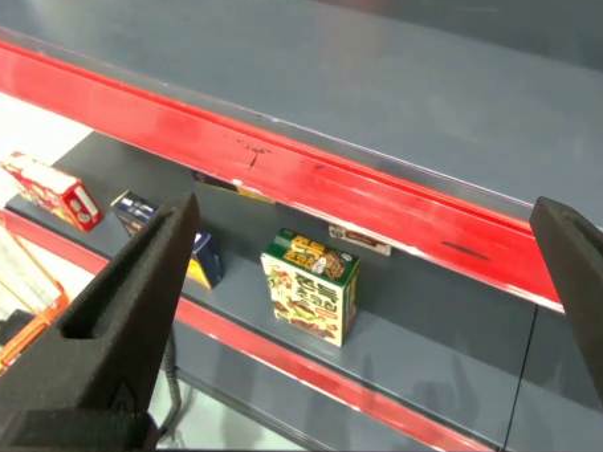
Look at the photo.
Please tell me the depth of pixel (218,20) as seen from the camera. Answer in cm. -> ~32.8 cm
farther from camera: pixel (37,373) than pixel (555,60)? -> no
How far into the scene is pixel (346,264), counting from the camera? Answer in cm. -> ~49.9 cm
